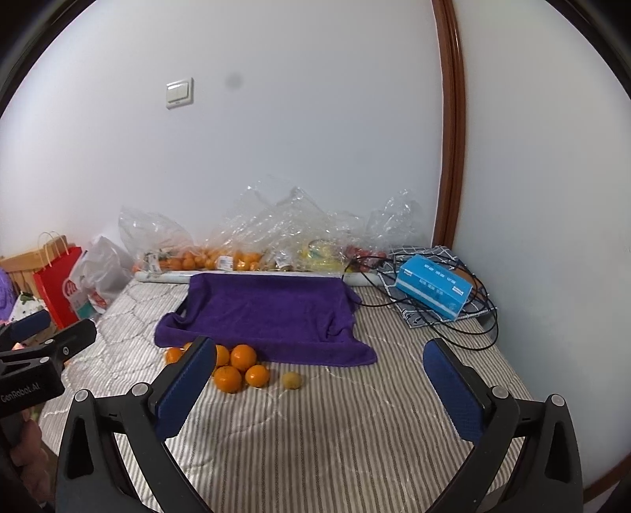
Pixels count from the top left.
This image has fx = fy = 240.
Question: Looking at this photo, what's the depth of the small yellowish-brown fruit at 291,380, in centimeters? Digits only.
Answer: 32.5

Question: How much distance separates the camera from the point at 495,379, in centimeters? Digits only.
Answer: 31.2

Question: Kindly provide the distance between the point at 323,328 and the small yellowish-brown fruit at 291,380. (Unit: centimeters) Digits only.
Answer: 13.1

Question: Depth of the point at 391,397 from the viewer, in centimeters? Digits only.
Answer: 31.4

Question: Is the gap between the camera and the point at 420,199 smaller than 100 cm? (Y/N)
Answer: Y

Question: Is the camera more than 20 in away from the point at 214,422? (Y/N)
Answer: N

